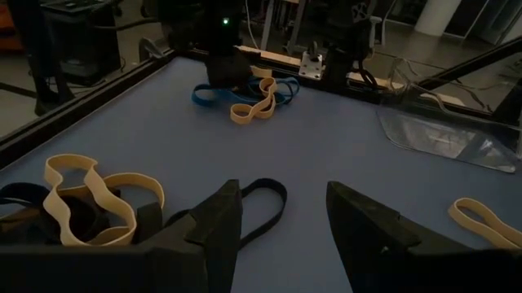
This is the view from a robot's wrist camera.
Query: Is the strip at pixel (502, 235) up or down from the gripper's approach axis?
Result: Down.
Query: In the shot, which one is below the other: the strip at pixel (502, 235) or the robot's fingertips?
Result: The strip at pixel (502, 235).
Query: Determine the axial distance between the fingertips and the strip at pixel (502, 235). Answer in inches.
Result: 6.7 inches.
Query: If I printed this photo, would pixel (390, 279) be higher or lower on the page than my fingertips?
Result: Lower.
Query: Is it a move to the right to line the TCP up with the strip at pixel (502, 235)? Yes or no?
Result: Yes.
